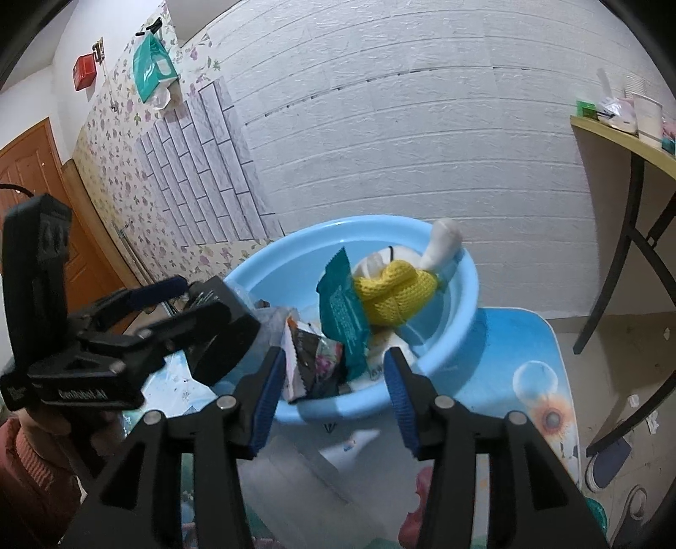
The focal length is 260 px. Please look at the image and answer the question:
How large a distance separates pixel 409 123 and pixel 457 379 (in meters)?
0.556

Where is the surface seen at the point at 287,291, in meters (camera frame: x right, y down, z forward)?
(-0.060, 0.009, 0.324)

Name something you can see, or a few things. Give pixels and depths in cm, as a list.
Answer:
- blue basin [461, 295]: 16.6 cm

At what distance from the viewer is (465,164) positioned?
0.520 metres

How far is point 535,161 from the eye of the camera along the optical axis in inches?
16.98

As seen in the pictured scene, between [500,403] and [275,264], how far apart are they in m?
0.291

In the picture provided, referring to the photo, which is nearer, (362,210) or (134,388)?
(134,388)

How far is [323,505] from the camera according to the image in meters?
0.147

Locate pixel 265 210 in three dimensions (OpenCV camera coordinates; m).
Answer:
(-0.233, -0.247, 0.824)

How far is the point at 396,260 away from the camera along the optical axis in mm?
179

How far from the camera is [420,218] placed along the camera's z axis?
2.171 feet

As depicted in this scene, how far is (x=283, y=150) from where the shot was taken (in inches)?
25.93

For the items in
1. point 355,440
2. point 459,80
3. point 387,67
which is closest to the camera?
point 355,440

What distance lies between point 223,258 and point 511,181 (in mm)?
1099

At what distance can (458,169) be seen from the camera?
0.537 m

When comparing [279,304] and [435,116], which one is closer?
[279,304]

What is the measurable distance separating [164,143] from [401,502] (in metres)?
1.190

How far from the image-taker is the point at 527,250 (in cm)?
58.5
